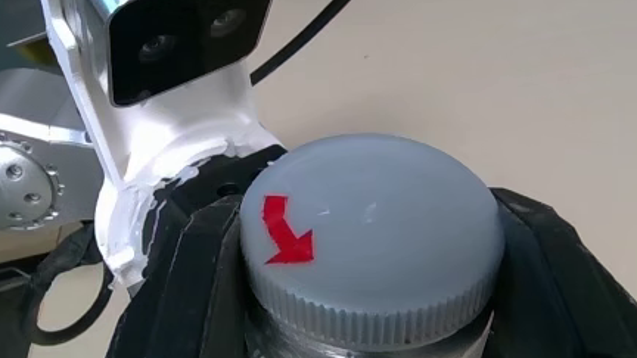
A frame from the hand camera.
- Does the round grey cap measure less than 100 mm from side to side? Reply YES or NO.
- YES
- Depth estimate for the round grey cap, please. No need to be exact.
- roughly 113 mm
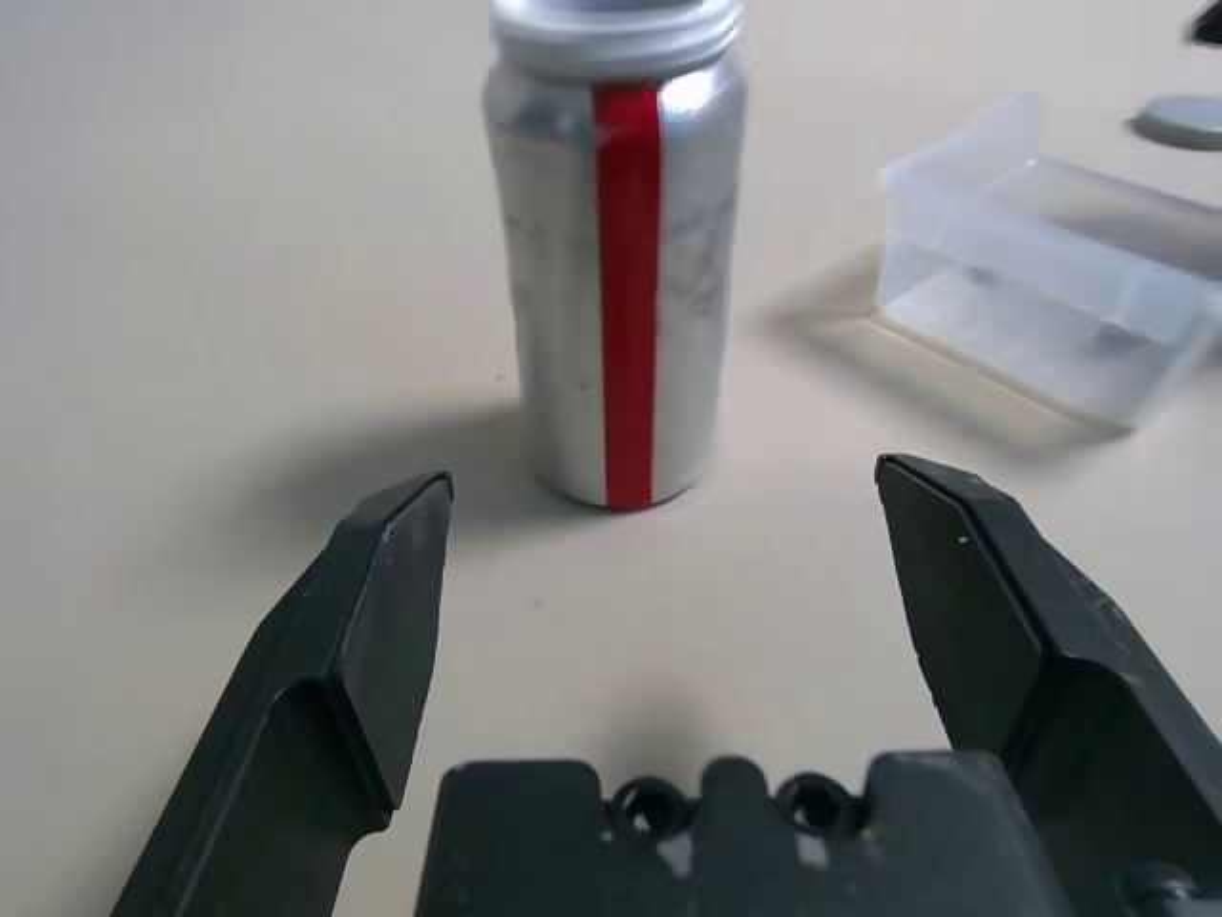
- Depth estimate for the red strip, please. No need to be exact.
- roughly 129 mm
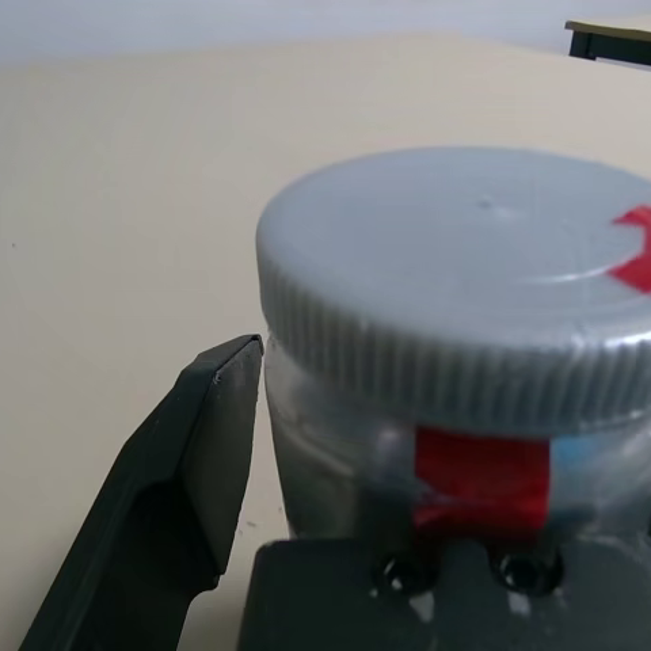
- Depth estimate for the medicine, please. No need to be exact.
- roughly 60 mm
